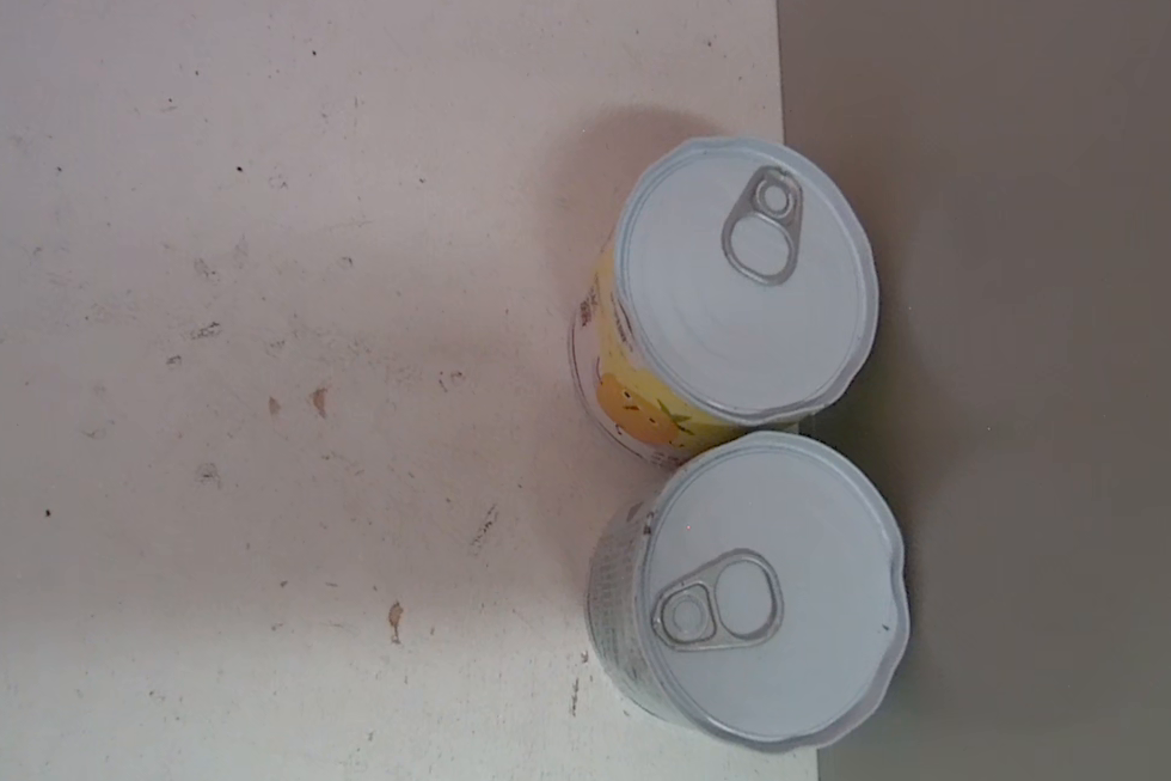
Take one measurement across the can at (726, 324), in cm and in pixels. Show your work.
Physical size ≈ 7.1 cm
Endpoints: (664, 156), (764, 426)
Apparent size = √((764 - 664)² + (426 - 156)²) = 288 px
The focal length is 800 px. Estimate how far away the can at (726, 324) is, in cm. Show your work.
Distance from the camera = focal length · physical size / apparent size = 800 · 7.1 / 288 = 19.7 cm
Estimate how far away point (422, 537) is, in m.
0.24
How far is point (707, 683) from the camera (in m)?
0.19
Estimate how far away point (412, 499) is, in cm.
23.7
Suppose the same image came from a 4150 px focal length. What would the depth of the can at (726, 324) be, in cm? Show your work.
Distance from the camera = focal length · physical size / apparent size = 4150 · 7.1 / 288 = 102.3 cm
